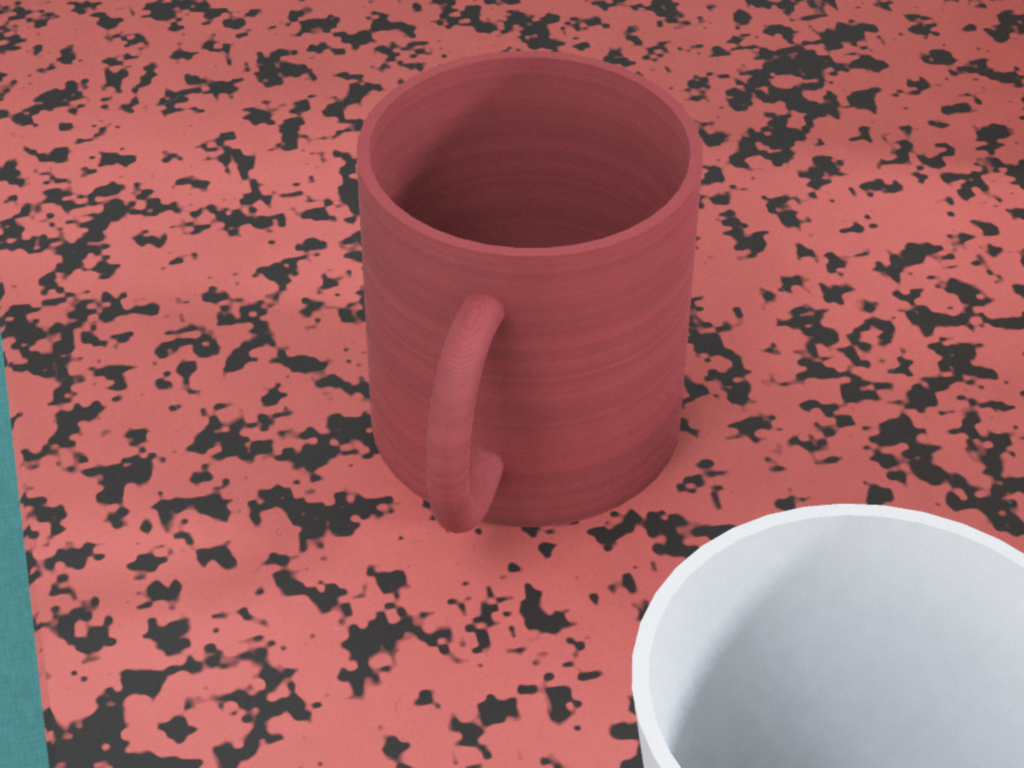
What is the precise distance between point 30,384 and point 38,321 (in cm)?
2.7

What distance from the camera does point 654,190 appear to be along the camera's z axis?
0.535 m

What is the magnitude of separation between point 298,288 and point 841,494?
6.67 inches

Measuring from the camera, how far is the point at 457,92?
53.0 centimetres

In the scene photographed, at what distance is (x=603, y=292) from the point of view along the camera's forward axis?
1.578 feet

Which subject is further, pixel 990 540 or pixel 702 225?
pixel 702 225

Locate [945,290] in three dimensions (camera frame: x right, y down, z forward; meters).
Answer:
(0.126, -0.027, 0.600)

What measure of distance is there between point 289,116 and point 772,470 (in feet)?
0.696

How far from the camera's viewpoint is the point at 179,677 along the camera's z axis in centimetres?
49.3

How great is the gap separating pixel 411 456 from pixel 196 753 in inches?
3.83

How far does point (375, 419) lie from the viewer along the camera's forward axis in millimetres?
544

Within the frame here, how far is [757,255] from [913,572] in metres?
0.219

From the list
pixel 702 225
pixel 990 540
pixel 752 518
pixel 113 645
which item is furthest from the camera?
pixel 702 225

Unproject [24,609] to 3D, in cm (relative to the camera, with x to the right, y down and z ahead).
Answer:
(-35.0, 16.2, 148.3)

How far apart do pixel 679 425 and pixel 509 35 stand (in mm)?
200

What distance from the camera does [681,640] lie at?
1.291 ft

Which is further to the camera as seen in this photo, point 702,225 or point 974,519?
point 702,225

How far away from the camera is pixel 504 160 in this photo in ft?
1.803

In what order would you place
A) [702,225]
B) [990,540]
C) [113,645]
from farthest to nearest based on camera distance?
[702,225] → [113,645] → [990,540]

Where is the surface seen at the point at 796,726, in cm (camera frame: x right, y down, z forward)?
(5.9, 7.1, 43.1)

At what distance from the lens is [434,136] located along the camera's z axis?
1.754 feet

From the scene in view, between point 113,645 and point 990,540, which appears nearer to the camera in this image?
point 990,540

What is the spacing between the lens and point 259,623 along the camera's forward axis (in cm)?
50.5
